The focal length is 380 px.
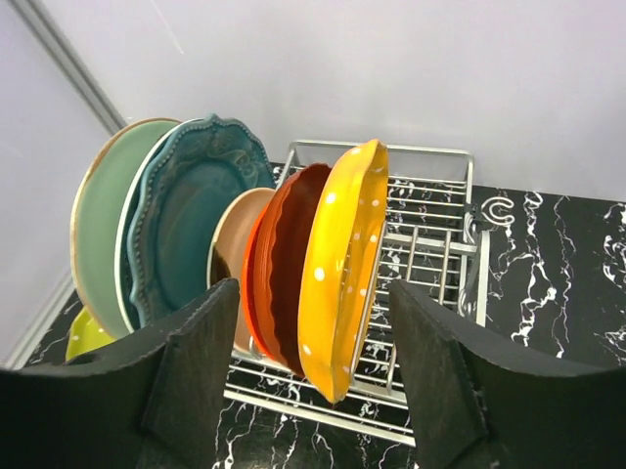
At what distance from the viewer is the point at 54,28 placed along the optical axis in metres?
0.618

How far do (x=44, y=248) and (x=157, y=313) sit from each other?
0.582 metres

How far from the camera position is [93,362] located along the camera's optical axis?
7.2 centimetres

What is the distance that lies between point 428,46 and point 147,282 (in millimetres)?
438

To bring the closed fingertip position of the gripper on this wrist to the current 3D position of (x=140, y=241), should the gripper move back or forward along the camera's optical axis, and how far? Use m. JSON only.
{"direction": "forward", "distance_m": 0.080}

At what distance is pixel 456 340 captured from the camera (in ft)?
0.280

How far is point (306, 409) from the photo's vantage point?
49.3cm

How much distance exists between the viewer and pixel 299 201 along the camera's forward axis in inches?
10.23

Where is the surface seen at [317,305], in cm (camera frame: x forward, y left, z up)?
(20.9, 0.0, -3.6)

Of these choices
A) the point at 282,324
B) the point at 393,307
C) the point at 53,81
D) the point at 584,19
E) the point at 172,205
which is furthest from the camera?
the point at 53,81

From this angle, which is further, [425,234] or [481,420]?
[425,234]

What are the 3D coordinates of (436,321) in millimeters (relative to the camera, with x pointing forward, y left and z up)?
(98, -31, -21)

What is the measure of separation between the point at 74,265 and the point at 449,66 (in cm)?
47.7

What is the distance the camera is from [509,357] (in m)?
0.074

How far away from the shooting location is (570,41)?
42.8 cm

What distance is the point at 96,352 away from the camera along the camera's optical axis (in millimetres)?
80

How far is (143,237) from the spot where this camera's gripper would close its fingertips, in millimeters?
136

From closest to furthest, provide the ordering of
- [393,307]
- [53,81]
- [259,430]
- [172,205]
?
[393,307]
[172,205]
[259,430]
[53,81]

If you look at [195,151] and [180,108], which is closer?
[195,151]

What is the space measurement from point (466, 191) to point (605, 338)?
0.266m

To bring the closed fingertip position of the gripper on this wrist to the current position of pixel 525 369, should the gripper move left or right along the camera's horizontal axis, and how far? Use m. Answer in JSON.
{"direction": "right", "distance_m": 0.036}

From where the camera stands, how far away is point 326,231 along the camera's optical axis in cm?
21.0

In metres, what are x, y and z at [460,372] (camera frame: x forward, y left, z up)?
(0.077, -0.029, -0.027)

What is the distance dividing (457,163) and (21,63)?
0.710 metres

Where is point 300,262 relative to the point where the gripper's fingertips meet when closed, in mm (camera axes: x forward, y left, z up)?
(99, 9, 4)

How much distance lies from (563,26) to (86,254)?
517mm

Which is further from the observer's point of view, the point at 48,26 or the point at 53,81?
the point at 53,81
